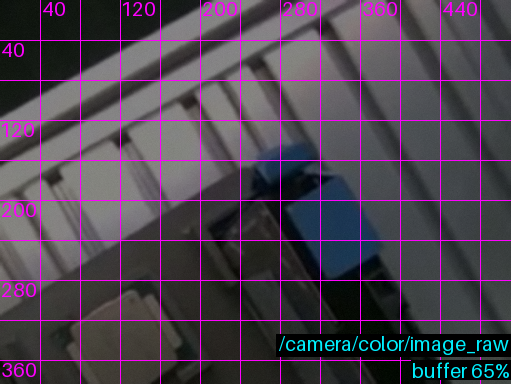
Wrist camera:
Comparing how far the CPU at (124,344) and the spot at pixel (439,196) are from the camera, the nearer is the CPU at (124,344).
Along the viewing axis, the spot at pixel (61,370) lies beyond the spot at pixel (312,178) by 4 in.
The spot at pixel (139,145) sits 15 in from the camera.
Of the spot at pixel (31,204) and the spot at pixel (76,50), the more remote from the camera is the spot at pixel (76,50).
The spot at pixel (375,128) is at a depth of 16 in.
